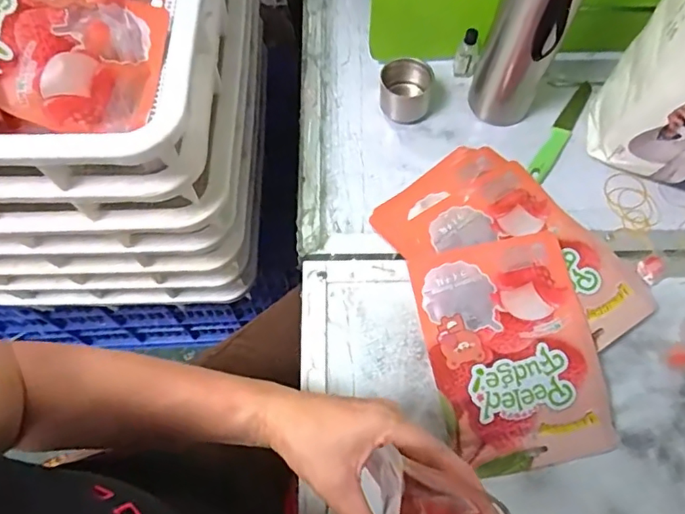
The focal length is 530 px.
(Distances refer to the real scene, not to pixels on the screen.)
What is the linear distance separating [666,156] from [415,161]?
26.5cm

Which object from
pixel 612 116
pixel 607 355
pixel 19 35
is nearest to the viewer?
pixel 19 35

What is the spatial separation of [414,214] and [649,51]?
28.7cm

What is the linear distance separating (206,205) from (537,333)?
0.346 metres

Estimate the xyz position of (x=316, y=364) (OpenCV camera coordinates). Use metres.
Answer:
(-0.026, 0.108, 0.533)

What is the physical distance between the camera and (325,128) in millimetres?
652

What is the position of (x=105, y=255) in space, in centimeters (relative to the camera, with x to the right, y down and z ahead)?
(-26.7, -0.1, 59.9)

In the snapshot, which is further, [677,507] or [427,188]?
[427,188]

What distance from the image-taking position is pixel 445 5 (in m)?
0.613

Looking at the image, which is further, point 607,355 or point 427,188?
point 427,188

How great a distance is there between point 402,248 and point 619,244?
0.788 ft

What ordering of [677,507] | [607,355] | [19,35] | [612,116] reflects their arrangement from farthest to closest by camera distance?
[612,116] → [607,355] → [677,507] → [19,35]

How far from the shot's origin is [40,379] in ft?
1.267

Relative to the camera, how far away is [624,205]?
60.7cm

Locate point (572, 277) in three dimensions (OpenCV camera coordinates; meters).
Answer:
(0.235, 0.021, 0.541)

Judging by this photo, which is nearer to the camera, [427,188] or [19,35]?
[19,35]

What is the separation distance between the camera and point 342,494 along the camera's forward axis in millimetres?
352

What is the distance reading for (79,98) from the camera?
44.0cm

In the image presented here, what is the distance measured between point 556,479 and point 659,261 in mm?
251

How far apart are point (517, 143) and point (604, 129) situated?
9.5 centimetres

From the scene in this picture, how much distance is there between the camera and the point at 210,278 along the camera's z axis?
68.6cm

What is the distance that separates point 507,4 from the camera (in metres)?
0.535

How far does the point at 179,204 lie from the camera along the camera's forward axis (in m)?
0.524
